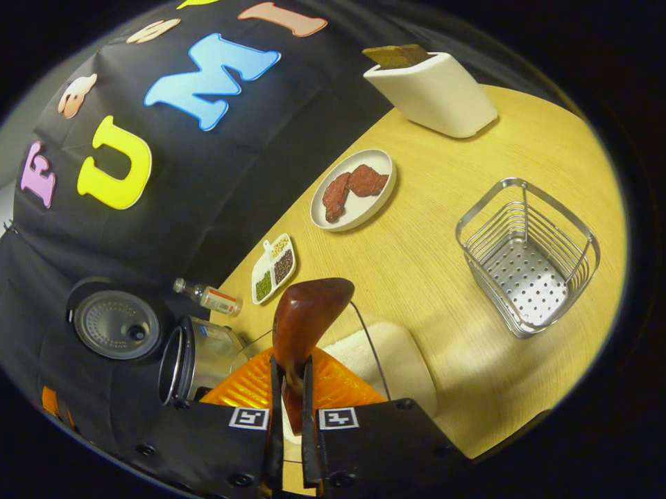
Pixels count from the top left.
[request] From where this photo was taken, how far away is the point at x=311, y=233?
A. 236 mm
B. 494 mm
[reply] B
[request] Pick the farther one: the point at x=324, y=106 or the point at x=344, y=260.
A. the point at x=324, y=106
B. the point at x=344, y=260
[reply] A
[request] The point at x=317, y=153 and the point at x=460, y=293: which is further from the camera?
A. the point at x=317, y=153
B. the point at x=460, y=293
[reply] A
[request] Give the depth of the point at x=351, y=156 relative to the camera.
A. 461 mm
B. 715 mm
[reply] A
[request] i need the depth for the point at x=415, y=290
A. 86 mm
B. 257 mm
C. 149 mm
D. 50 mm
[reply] B
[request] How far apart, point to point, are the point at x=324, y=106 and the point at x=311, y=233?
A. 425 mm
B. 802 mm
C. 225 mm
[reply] A
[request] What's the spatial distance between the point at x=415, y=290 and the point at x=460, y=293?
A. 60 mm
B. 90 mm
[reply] A
